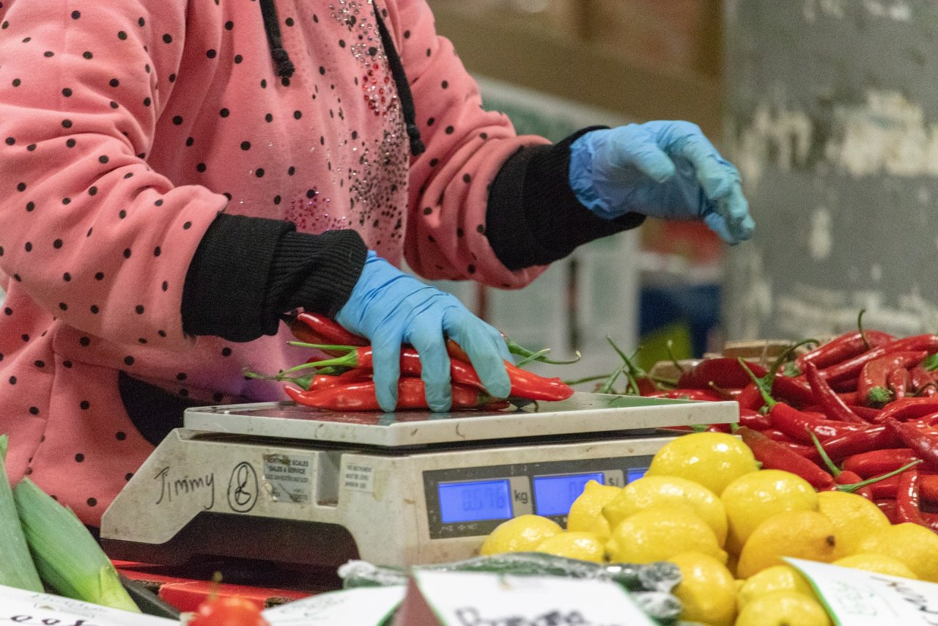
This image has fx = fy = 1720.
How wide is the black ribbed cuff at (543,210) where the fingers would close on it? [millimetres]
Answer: My estimate is 99 mm.
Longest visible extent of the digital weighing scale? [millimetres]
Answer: Somewhere around 389 mm.
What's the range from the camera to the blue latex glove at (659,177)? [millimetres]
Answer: Around 1274 mm.
